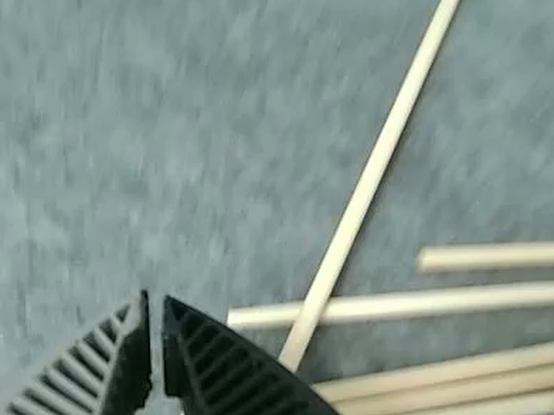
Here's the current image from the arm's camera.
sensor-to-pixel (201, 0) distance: 217 mm.
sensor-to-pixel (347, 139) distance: 201 mm.
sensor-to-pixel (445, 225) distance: 192 mm.
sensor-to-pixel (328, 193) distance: 194 mm.
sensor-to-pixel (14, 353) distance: 170 mm.
